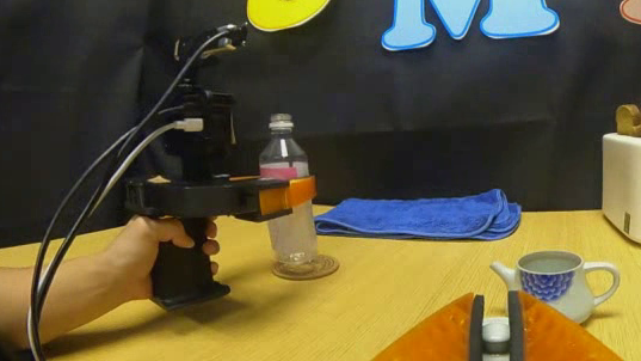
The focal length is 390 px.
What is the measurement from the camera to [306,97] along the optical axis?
32.22 inches

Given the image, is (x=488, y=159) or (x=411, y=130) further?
(x=411, y=130)

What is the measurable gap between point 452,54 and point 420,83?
0.286 feet

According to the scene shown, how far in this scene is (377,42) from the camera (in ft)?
2.329

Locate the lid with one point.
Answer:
[495, 337]

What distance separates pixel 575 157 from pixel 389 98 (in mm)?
379

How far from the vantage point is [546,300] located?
0.819ft

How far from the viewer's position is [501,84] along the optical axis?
602 mm

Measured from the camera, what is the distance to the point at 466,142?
664mm

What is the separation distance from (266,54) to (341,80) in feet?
0.717

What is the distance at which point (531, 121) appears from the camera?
0.590 m

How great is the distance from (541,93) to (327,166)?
47.1cm

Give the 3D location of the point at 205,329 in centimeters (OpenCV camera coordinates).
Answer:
(-13.4, 16.7, 35.5)

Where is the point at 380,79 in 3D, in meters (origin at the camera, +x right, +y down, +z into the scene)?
(0.111, -0.223, 0.722)

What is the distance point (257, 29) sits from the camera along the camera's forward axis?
855mm

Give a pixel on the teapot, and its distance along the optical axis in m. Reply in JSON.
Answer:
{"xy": [562, 280], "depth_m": 0.243}

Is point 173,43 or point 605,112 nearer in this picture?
point 605,112

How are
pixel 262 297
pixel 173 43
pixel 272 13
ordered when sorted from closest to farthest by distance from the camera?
pixel 262 297
pixel 272 13
pixel 173 43

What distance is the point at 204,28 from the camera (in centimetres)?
93.7
